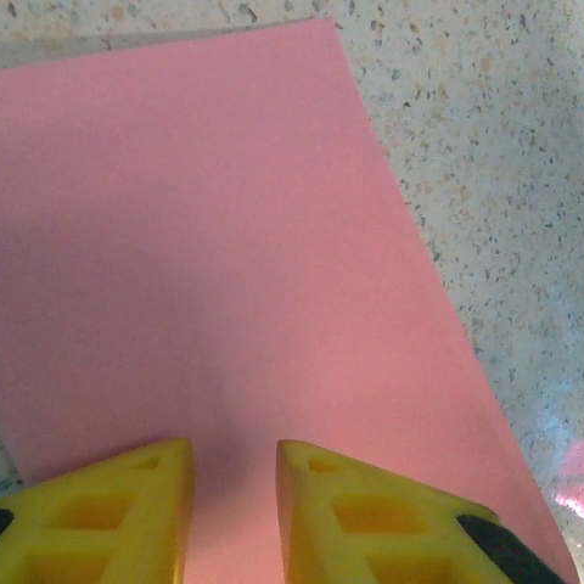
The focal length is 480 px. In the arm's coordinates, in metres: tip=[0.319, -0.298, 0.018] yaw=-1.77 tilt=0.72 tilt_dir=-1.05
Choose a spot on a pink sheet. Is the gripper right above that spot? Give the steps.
Pink sheet: pixel (159, 242)
Going straight down, the gripper lands at: (217, 456)
Offset right in the picture ≈ -0.012 m
Offset up in the picture ≈ 0.044 m
Picture right, in the arm's axes = (cos(yaw), sin(yaw)) = (cos(-1.77), sin(-1.77)) = (-0.198, -0.980)
Picture up, in the arm's axes = (-sin(yaw), cos(yaw)) = (0.980, -0.198)
Move = offset right × picture right + offset up × picture up = -0.012 × (-0.198, -0.980) + 0.044 × (0.980, -0.198) = (0.045, 0.003) m
Target = tip + move = (0.319, -0.298) + (0.045, 0.003) = (0.364, -0.295) m
Length of the move = √(0.045² + 0.003²) = 0.045 m
Lined up (within 0.02 m)? 0.045 ≥ 0.02, so no
